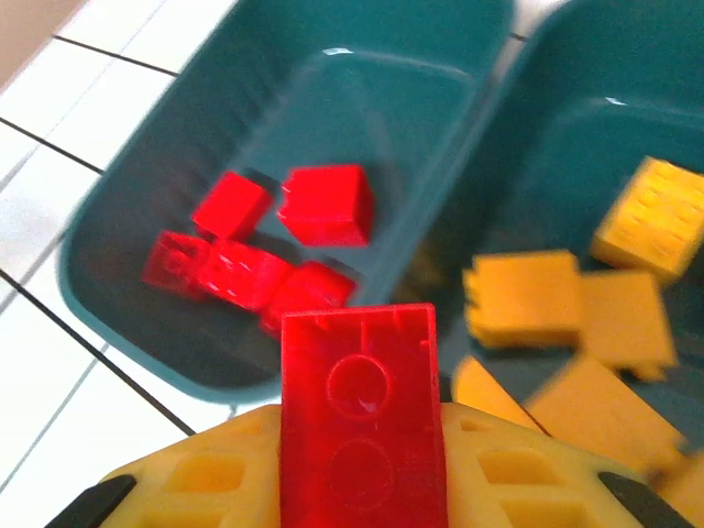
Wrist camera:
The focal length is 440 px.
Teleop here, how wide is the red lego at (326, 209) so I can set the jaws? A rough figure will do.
About 5 cm.
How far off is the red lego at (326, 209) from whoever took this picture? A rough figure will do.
About 22 cm.
